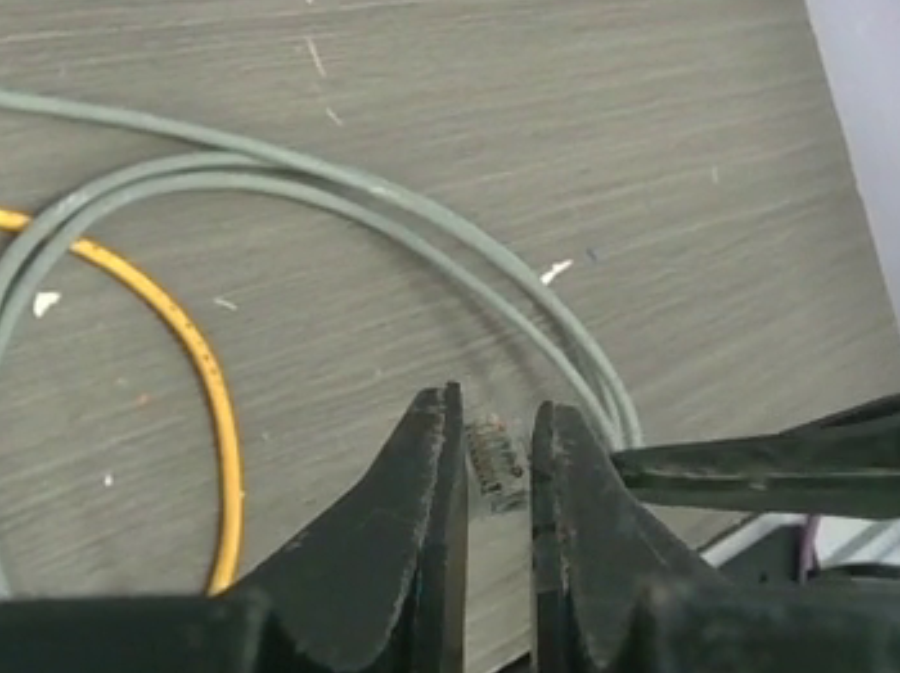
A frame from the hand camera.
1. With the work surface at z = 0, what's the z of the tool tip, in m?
~0.260 m
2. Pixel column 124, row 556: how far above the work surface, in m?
~0.000 m
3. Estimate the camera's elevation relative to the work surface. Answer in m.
~0.376 m
